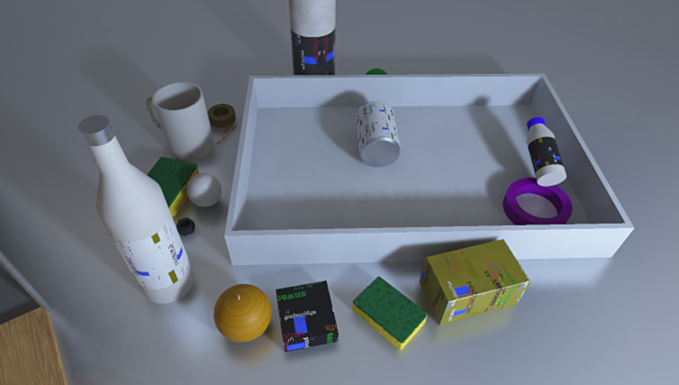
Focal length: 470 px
> Determine the distance from the can seen at [377, 134] to the ball seen at [203, 189]. Reply in plain English.
As the crow flies, the can seen at [377, 134] to the ball seen at [203, 189] is 30.9 centimeters.
> Say which is nearer to the lens: the sponge seen at [389, 312] or the ball seen at [203, 189]. Reply in plain English.
In the comparison between the sponge seen at [389, 312] and the ball seen at [203, 189], the closer to the camera is the sponge.
> Say whether the surface at [441, 68] sits closer to the lens than the bottle seen at [544, 153] does. (Y/N)
N.
> From this vantage point, how far off is the can seen at [377, 134]? Reply in plain English.
The estimated depth of the can seen at [377, 134] from the camera is 82.1 centimeters.
> Let me know the depth of the surface at [284, 68]. Reply in plain English.
The camera's distance to the surface at [284, 68] comes out to 109.3 centimeters.
